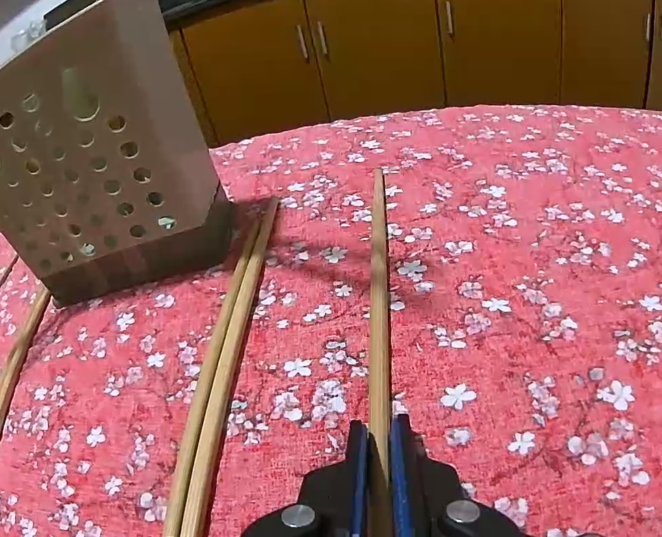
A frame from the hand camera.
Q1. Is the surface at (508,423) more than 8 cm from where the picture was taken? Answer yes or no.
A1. Yes.

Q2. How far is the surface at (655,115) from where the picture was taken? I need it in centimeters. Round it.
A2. Around 27 cm.

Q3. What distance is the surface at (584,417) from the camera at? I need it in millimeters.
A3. Around 111 mm.

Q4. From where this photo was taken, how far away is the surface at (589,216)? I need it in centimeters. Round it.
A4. Around 18 cm.

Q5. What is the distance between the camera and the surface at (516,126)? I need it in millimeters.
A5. Around 271 mm.

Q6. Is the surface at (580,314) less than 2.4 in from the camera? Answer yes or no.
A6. No.

